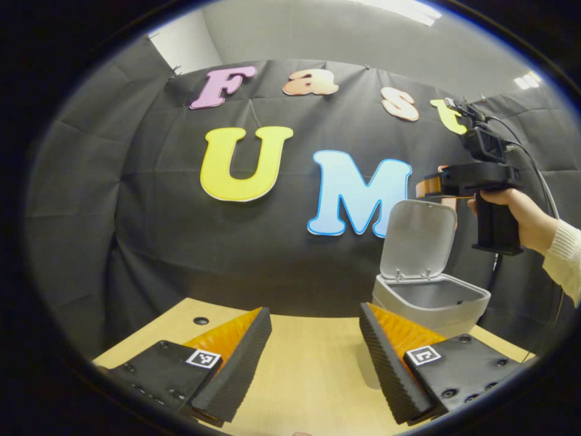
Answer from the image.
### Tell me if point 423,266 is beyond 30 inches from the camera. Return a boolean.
False

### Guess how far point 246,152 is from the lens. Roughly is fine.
Somewhere near 26 inches.

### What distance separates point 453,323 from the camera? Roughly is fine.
I'd estimate 8 inches.

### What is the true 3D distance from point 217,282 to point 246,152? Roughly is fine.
It comes to 22 inches.

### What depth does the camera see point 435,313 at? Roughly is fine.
I'd say 8 inches.

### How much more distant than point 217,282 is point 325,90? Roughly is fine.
Point 325,90 is farther by 4 inches.

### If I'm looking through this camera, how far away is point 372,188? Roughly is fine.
Around 25 inches.

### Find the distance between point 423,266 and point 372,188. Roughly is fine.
Approximately 14 inches.

